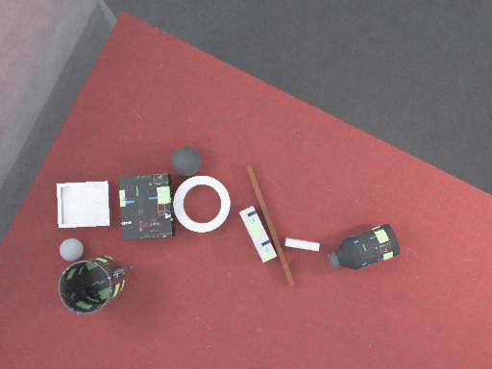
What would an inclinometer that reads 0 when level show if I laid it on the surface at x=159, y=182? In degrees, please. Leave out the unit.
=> 0
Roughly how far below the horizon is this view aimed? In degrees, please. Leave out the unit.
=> 88
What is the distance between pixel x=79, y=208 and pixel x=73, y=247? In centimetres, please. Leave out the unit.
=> 8
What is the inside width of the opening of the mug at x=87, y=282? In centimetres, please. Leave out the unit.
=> 9
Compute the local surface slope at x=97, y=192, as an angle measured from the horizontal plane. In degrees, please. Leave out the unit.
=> 0
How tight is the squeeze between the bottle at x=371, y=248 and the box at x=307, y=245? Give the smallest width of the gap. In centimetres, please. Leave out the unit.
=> 2
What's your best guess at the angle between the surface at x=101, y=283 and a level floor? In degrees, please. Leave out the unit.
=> 0
